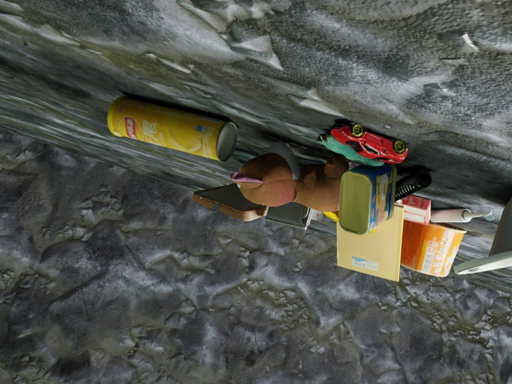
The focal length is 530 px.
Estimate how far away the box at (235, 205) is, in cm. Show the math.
Opposite edges: (197, 190), (264, 215)
Physical span ≈ 15.7 cm
Apparent span = √((264 − 197)² + (215 − 190)²) = 72 px
Distance = focal length × physical span / apparent span = 530 × 15.7 / 72 = 115.6 cm
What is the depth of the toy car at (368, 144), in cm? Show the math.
Opposite edges: (330, 129), (405, 158)
Physical span ≈ 10.7 cm
Apparent span = √((405 − 330)² + (158 − 129)²) = 80 px
Distance = focal length × physical span / apparent span = 530 × 10.7 / 80 = 70.9 cm
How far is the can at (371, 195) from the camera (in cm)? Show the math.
Opposite edges: (362, 164), (362, 234)
Physical span ≈ 10.6 cm
Apparent span = 234 − 164 = 70 px
Distance = focal length × physical span / apparent span = 530 × 10.6 / 70 = 80.3 cm
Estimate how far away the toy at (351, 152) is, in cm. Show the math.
Opposite edges: (319, 136), (377, 166)
Physical span ≈ 9.5 cm
Apparent span = √((377 − 319)² + (166 − 136)²) = 65 px
Distance = focal length × physical span / apparent span = 530 × 9.5 / 65 = 77.5 cm
